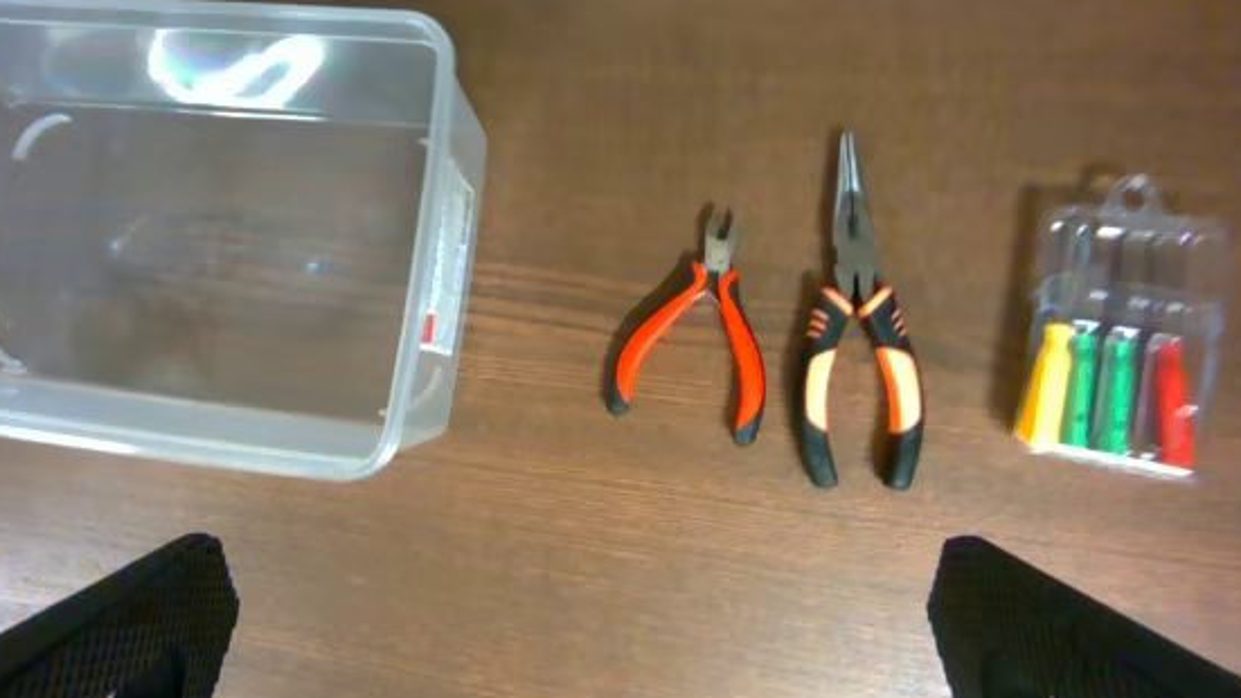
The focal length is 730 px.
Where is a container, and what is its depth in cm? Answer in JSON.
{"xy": [176, 174], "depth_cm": 40.8}
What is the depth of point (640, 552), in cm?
35.0
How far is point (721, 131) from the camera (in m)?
0.370
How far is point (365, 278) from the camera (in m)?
0.386
